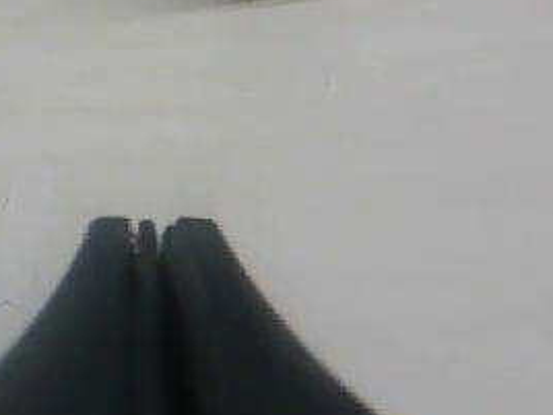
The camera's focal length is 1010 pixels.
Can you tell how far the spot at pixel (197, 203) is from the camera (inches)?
16 inches.
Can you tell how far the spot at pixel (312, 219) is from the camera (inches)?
16 inches.
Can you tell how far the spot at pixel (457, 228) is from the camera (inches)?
15 inches.
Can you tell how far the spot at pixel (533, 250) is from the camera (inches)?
15 inches.
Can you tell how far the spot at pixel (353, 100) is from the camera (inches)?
18 inches.
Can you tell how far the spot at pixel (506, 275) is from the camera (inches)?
15 inches.
